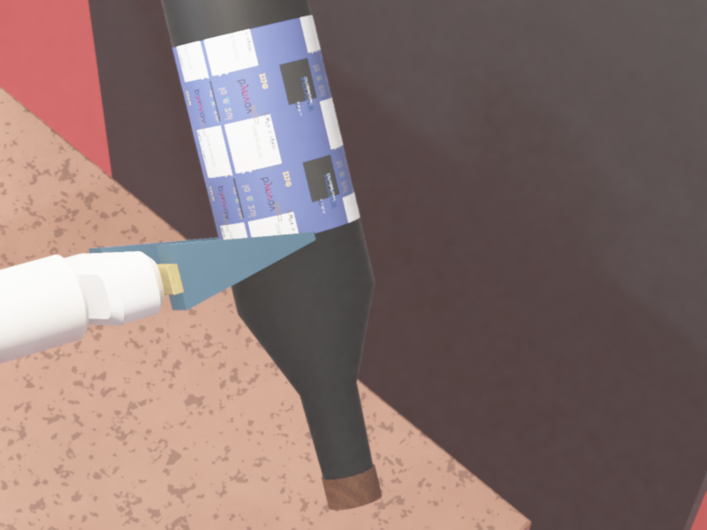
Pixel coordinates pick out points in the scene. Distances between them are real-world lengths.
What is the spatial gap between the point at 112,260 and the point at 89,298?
0.027 m

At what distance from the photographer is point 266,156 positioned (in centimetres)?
108.4

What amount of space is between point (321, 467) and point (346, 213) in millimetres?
141

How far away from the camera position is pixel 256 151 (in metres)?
1.084

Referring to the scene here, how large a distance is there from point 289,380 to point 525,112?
573 millimetres

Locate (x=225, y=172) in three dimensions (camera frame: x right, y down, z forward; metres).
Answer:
(-0.066, -0.048, 1.094)

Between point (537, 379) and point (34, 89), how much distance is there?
894mm

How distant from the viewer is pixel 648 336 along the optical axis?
68.63 inches

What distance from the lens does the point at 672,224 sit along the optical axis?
160.1 cm

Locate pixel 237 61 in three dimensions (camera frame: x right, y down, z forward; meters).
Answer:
(-0.060, -0.104, 1.079)

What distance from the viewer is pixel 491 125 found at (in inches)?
66.77

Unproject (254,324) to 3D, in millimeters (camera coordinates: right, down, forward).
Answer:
(-52, 32, 1111)

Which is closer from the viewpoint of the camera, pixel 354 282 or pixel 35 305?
pixel 35 305

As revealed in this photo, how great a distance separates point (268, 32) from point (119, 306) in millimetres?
166

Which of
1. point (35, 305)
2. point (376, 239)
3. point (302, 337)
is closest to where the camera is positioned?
point (35, 305)

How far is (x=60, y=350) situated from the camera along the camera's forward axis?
1.484 metres

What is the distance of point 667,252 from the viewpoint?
1632 millimetres

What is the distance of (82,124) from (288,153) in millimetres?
1489

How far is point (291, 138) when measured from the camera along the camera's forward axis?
1086mm

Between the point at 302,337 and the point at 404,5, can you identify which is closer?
the point at 302,337

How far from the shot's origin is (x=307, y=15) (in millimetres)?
1102

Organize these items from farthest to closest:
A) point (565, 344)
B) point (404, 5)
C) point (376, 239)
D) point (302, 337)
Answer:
point (376, 239), point (565, 344), point (404, 5), point (302, 337)
